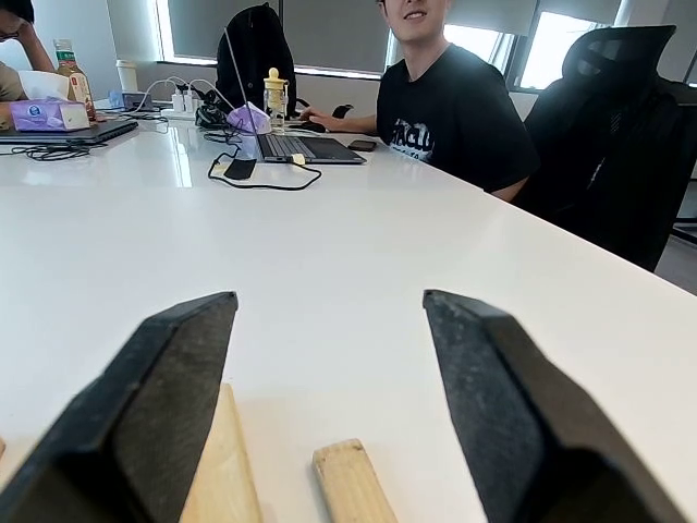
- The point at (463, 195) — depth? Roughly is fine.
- 63 cm
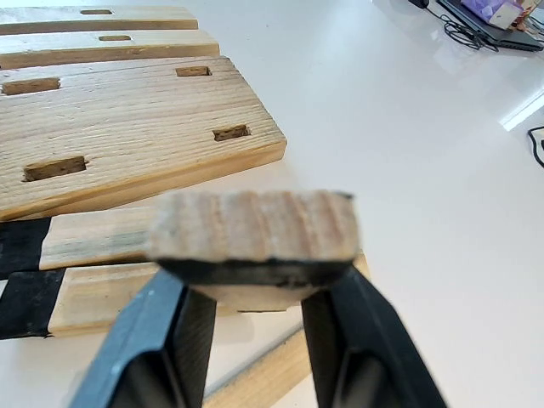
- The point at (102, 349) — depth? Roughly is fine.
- 6 cm
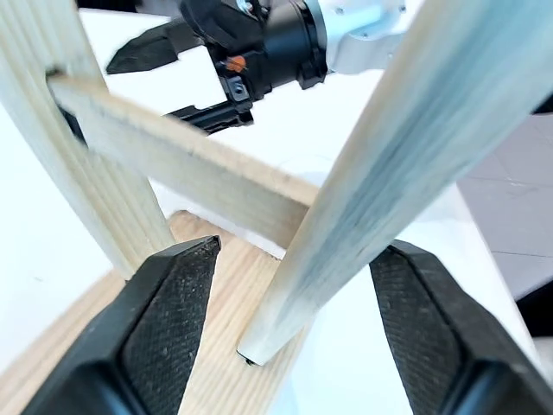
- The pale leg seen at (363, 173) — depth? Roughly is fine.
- 6 cm
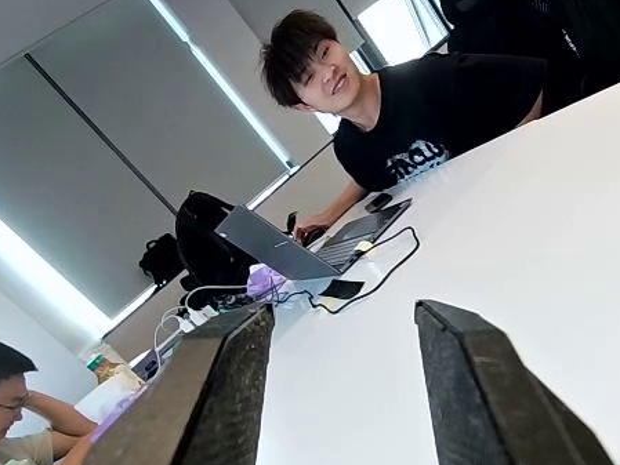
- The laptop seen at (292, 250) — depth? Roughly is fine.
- 86 cm
